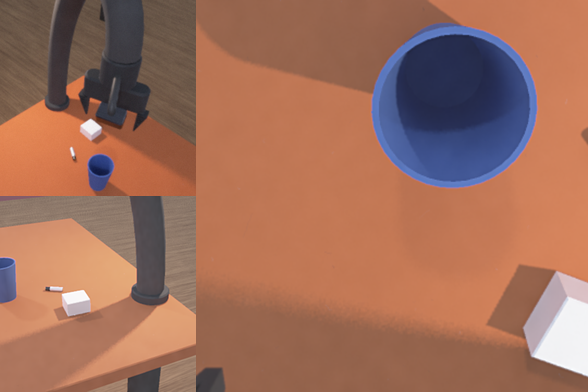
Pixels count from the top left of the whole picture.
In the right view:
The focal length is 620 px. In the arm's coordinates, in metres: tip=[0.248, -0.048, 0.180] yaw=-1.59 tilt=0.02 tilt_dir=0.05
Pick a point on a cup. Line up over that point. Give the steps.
Cup: at (454, 106)
Where the gripper would land: (444, 86)
Gap right in the image: about 0.005 m
Gap up in the image: about -0.011 m
Image right, in the arm's axes = (cos(yaw), sin(yaw)) = (cos(-1.59), sin(-1.59)) = (-0.019, -1.000)
Image up, in the arm's axes = (-sin(yaw), cos(yaw)) = (1.000, -0.019)
Move = gap right * image right + gap up * image up = 0.005 * (-0.019, -1.000) + (-0.011) * (1.000, -0.019) = (-0.011, -0.005) m
Goal = tip + move = (0.248, -0.048) + (-0.011, -0.005) = (0.237, -0.053) m
Distance to move = sqrt((-0.011)^2 + (-0.005)^2) = 0.012 m
Lined up already (within 0.02 m)? 0.012 < 0.02, so yes
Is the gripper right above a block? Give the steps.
Block: at (580, 327)
Where the gripper would land: (444, 86)
Gap right in the image: about 0.083 m
Gap up in the image: about -0.140 m
Image right, in the arm's axes = (cos(yaw), sin(yaw)) = (cos(-1.59), sin(-1.59)) = (-0.019, -1.000)
Image up, in the arm's axes = (-sin(yaw), cos(yaw)) = (1.000, -0.019)
Move = gap right * image right + gap up * image up = 0.083 * (-0.019, -1.000) + (-0.140) * (1.000, -0.019) = (-0.142, -0.080) m
Goal = tip + move = (0.248, -0.048) + (-0.142, -0.080) = (0.106, -0.128) m
Distance to move = sqrt((-0.142)^2 + (-0.080)^2) = 0.163 m
Lined up (within 0.02 m)? 0.163 >= 0.02, so no
